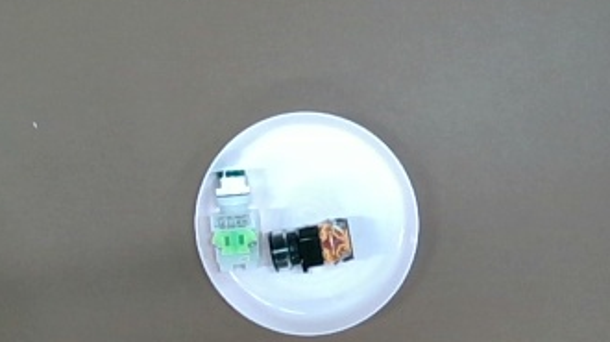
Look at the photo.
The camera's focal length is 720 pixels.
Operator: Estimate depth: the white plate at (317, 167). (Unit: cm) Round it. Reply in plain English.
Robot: Looking through the camera, the white plate at (317, 167) is about 60 cm away.
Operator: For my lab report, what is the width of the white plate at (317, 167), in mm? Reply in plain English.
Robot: The white plate at (317, 167) has a width of 185 mm.
